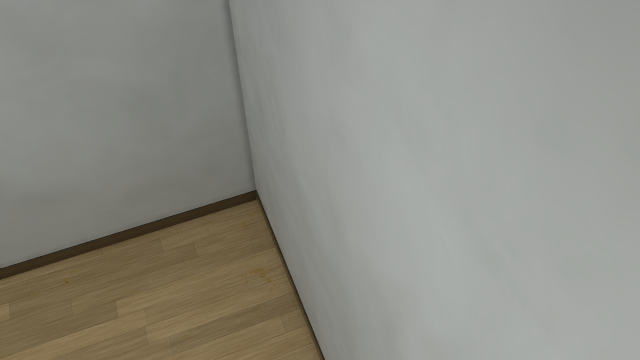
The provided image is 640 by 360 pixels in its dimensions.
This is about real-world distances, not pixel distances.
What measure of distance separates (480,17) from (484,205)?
229mm

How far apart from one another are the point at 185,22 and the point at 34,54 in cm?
52.6

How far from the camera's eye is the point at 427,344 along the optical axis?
3.292ft

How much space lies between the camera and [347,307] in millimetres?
1578

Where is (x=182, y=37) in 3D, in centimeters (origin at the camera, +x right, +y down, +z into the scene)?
(-51.8, -53.7, 199.4)

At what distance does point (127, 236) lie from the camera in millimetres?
2756

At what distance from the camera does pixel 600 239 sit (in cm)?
47.9

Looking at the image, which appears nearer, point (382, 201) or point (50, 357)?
point (382, 201)

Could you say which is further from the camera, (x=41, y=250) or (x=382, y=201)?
(x=41, y=250)

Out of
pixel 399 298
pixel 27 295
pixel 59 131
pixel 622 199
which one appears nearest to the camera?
pixel 622 199

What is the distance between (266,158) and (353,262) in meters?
0.968

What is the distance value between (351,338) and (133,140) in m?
1.290

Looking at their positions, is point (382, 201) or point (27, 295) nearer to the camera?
point (382, 201)

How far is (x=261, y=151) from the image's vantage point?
2293 mm

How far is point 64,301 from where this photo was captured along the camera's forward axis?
2568 millimetres

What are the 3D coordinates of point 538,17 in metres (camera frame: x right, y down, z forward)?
(0.194, -0.144, 0.470)

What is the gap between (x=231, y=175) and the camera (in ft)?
8.916

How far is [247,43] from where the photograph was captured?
6.062ft

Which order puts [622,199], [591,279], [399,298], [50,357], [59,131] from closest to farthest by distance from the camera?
[622,199] → [591,279] → [399,298] → [59,131] → [50,357]

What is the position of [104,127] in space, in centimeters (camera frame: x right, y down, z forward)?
(-88.7, -21.6, 217.5)

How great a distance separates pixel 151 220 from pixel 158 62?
1005 millimetres

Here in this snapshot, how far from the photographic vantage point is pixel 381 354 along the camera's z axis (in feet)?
4.458

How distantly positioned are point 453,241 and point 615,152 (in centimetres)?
35.5
